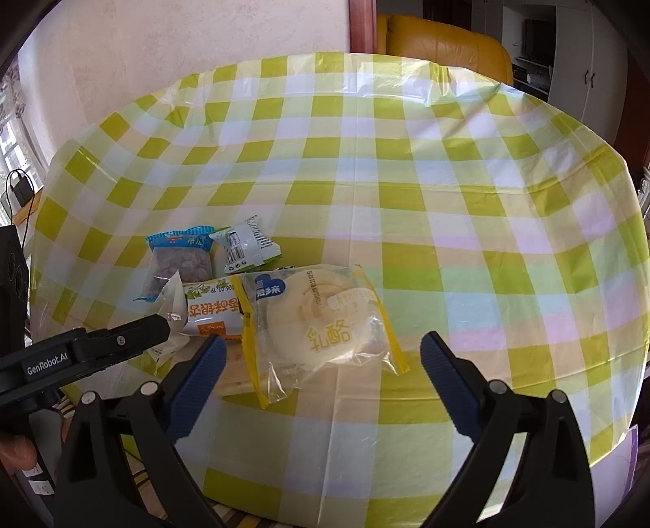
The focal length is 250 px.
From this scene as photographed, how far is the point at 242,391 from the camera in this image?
0.151m

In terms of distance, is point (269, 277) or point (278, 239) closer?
point (269, 277)

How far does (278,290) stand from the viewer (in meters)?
0.157

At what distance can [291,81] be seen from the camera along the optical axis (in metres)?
0.391

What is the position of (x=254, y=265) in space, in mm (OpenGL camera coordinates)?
(-64, 2, -225)

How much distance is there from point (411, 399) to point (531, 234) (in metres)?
0.250

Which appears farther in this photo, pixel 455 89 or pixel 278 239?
pixel 455 89

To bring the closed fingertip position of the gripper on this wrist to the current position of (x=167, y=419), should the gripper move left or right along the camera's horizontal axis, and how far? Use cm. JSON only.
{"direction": "left", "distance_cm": 5.0}

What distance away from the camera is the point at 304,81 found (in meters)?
0.389

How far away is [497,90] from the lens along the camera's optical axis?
0.304 meters

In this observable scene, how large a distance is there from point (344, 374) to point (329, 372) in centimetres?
1.1

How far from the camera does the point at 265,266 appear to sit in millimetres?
234

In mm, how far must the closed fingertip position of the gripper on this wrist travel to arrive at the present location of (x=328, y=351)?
11

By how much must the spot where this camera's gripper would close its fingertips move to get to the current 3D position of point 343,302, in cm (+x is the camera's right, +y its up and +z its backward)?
(1.1, 1.5, -2.2)

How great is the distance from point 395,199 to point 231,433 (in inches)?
11.49

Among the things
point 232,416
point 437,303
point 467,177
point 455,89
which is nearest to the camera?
point 232,416

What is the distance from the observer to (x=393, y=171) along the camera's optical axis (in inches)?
12.72

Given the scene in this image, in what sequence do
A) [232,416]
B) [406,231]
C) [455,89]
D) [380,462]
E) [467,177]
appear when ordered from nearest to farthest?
[380,462]
[232,416]
[406,231]
[467,177]
[455,89]

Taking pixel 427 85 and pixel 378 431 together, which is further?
pixel 427 85

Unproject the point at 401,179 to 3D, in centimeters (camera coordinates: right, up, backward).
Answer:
(10.4, 11.8, -31.1)

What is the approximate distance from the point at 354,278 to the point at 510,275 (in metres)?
0.177

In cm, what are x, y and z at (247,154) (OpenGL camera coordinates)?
(-13.0, 19.1, -37.9)

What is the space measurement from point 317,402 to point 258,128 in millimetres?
440

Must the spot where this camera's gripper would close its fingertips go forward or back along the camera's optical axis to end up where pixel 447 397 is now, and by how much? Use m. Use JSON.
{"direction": "back", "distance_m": 0.051}

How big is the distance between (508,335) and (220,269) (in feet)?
0.918

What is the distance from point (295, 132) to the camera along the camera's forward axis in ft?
1.265

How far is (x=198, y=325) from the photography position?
6.25 inches
